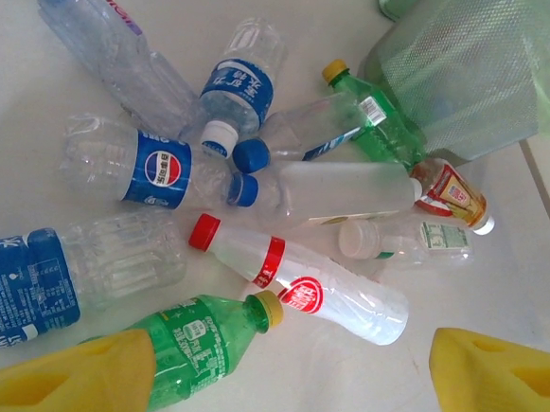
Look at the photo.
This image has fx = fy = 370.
The surface at x=241, y=180 is how far from the camera?
a. 331 mm b. 222 mm
a
The green bottle seen at x=204, y=349 is how far from the camera?
a. 136 mm b. 241 mm
b
The surface at x=171, y=183 is how far from the camera?
a. 184 mm b. 281 mm
b
The surface at x=366, y=141 is how far from the camera?
a. 936 mm b. 443 mm
b
The surface at x=381, y=15 is how far from the camera?
a. 1127 mm b. 609 mm c. 329 mm
b
The surface at x=111, y=363 is how far from the camera?
a. 158 mm b. 76 mm c. 328 mm d. 683 mm
b
Is the distance from the camera to the surface at x=505, y=397 smaller than the distance from the camera to the surface at x=323, y=151?
a. Yes b. No
a
Distance between the surface at x=241, y=180 and the green bottle seen at x=204, y=349 please
a. 147 mm b. 645 mm c. 308 mm d. 70 mm
a
